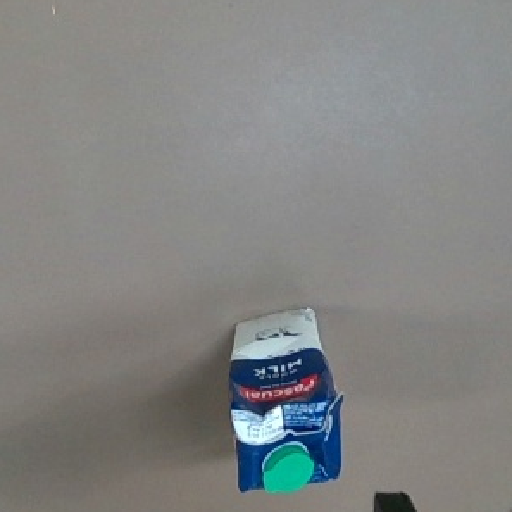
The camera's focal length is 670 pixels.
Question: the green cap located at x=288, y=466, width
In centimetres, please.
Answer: roughly 3.3 centimetres

